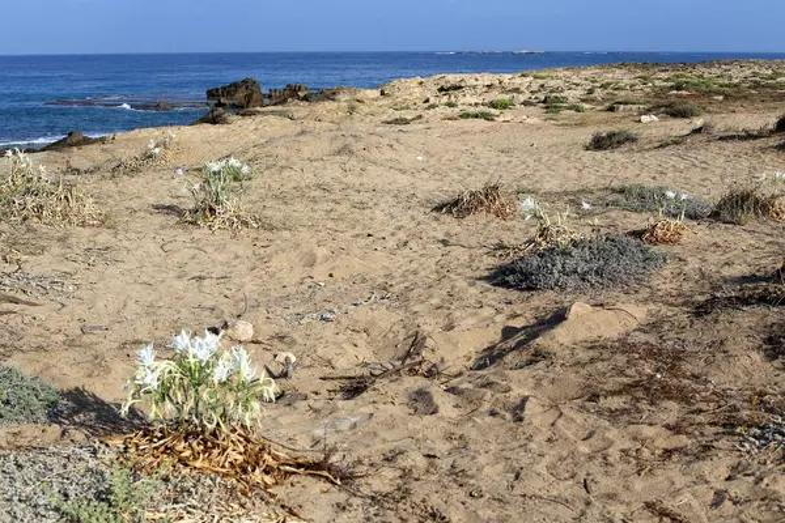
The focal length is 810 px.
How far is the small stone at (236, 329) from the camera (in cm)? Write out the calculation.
Edges: (221, 329), (254, 330)
Physical size ≈ 23.7 cm
Size in pixels = √((254 - 221)² + (330 - 329)²) = 33 px
Depth = focal length × physical size / size in pixels = 810 × 23.7 / 33 = 581.7 cm
